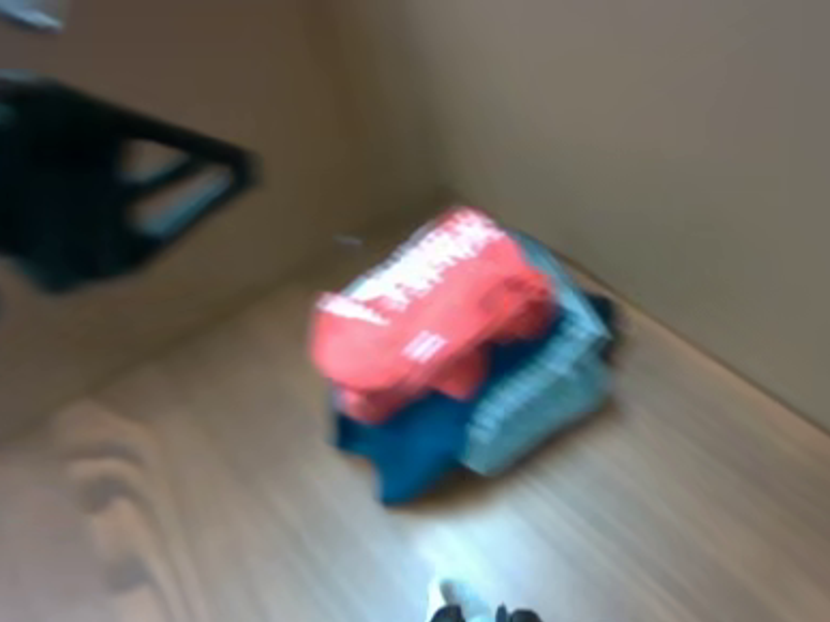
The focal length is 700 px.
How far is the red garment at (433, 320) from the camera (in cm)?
70.6
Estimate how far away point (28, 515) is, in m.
0.790
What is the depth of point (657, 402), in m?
0.743
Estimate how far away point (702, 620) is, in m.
0.585
